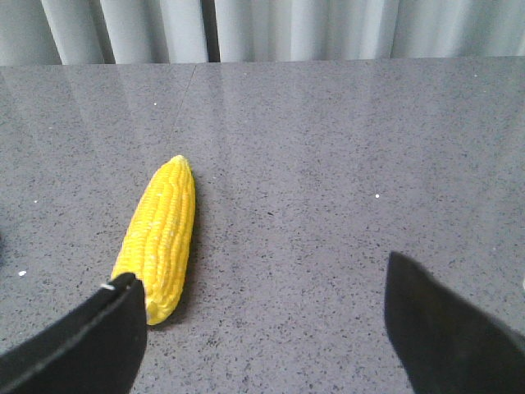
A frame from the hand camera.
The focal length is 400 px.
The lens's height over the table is 258 mm.
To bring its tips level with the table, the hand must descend 160 mm.
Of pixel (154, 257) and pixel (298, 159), pixel (298, 159) is lower.
